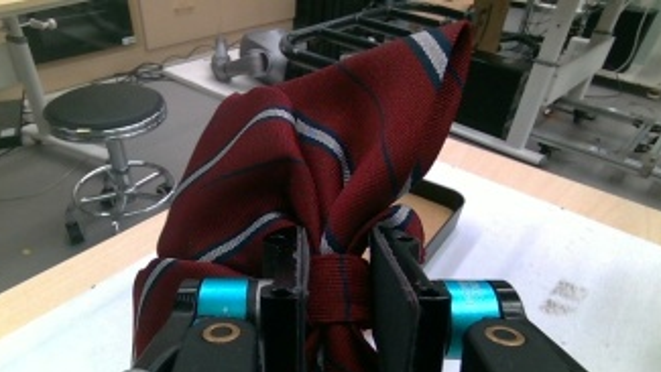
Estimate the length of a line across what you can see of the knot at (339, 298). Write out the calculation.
Physical size ≈ 1.5 cm
Edge pixels: (339, 255), (339, 322)
Size in the image = 322 - 255 = 67 px
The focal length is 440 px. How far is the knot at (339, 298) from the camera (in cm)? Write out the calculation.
Depth = focal length × physical size / size in the image = 440 × 1.5 / 67 = 9.9 cm
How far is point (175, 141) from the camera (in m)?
1.955
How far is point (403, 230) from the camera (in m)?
0.111
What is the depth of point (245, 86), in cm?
235.7
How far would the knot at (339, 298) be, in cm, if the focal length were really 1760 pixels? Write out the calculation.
Depth = focal length × physical size / size in the image = 1760 × 1.5 / 67 = 39.4 cm
